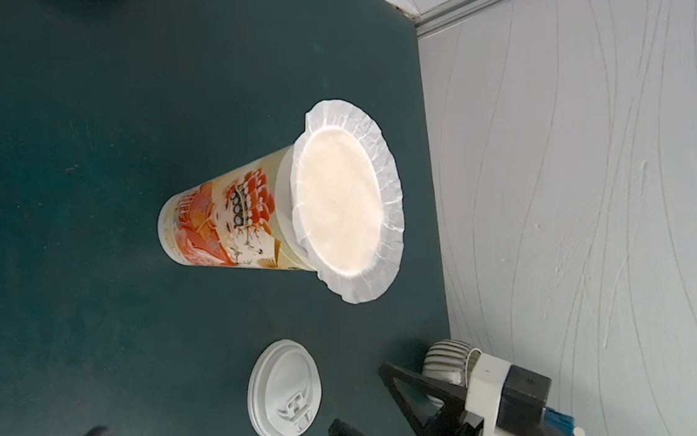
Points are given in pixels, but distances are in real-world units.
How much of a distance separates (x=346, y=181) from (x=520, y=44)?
0.619m

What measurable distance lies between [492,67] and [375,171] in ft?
1.907

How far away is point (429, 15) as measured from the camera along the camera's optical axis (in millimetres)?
797

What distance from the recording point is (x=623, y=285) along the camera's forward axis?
640mm

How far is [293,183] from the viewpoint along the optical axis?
0.223 m

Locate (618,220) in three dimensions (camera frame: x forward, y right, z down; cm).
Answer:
(64.7, 40.0, 0.4)

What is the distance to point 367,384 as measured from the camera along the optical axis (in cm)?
53.2

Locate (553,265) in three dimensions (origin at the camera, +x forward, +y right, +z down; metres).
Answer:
(0.692, 0.326, 0.072)

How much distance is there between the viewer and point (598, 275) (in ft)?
2.156

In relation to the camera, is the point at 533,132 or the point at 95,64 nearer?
the point at 95,64

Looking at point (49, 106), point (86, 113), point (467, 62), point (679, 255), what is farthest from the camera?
point (467, 62)

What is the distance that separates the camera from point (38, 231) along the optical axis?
10.30 inches

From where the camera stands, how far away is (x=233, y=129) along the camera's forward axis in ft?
1.323

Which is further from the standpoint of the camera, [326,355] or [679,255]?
[679,255]

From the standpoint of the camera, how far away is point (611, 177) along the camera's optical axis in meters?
0.655

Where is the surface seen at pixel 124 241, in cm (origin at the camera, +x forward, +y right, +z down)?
(30.7, -17.2, 1.7)

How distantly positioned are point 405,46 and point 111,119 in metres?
0.541

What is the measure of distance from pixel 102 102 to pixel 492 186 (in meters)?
0.621

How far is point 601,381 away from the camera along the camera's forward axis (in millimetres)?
649

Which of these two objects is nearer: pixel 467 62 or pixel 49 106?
pixel 49 106

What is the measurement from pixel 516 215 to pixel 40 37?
2.225ft

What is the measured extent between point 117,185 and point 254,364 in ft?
0.643

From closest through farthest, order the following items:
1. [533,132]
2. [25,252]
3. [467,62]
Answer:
[25,252], [533,132], [467,62]
